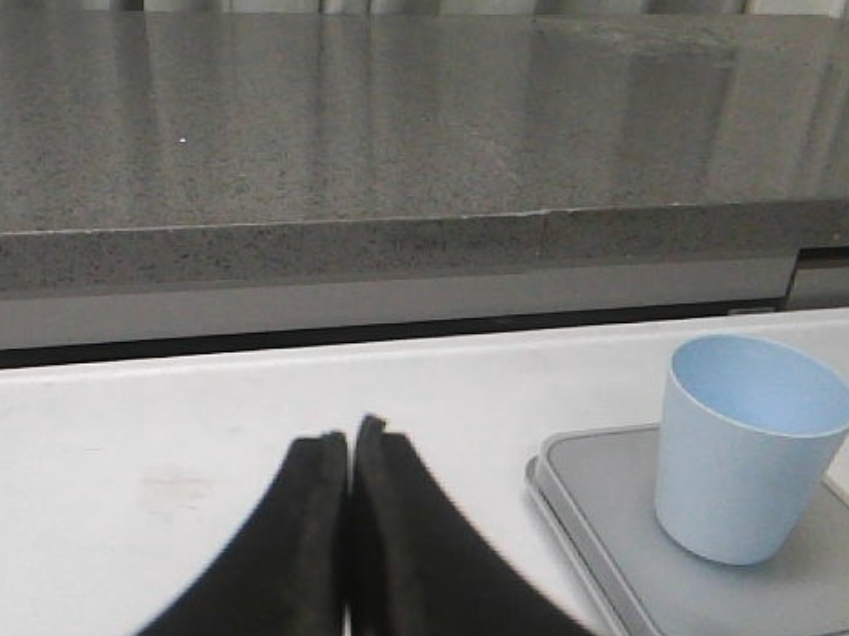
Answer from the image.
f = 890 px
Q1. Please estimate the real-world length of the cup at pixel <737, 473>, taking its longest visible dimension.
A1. 10.0cm

